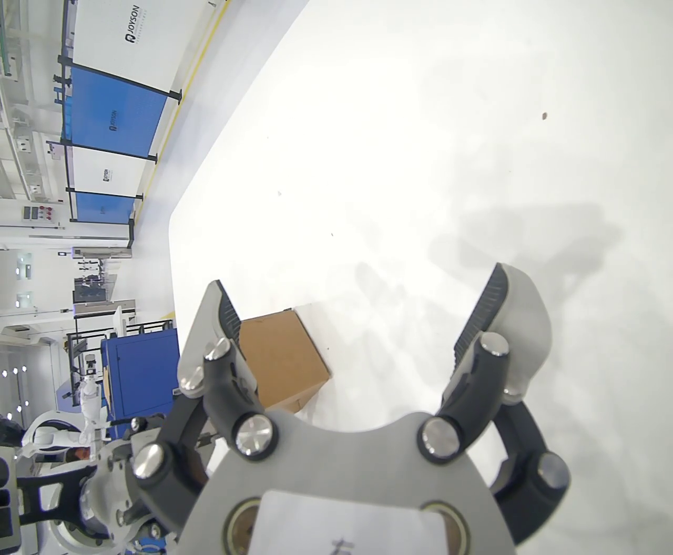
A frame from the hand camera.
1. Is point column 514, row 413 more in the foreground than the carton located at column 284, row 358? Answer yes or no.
Yes
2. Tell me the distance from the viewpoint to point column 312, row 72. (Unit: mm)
256
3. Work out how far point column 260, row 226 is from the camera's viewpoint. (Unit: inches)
13.1
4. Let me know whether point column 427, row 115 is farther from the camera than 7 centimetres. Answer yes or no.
Yes
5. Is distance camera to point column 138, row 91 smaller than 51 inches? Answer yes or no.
No
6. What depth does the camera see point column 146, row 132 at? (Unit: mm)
3513
